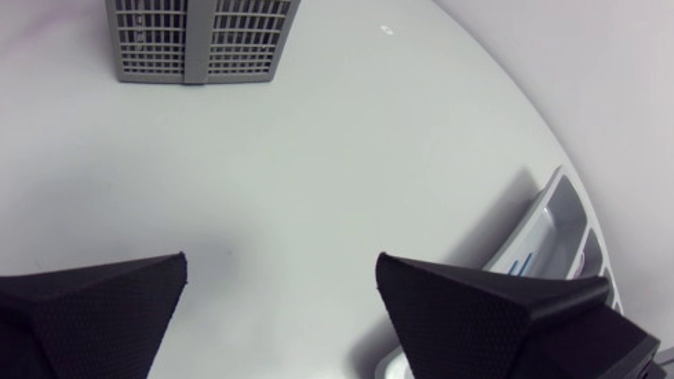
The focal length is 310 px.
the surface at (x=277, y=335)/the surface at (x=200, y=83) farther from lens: the surface at (x=200, y=83)
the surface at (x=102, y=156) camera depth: 18.2 centimeters
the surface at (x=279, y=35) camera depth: 22.5 centimeters
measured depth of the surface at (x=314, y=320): 19.7 centimeters
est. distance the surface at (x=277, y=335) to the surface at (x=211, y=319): 4.3 centimeters
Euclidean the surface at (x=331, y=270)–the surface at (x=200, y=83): 19.1 centimeters
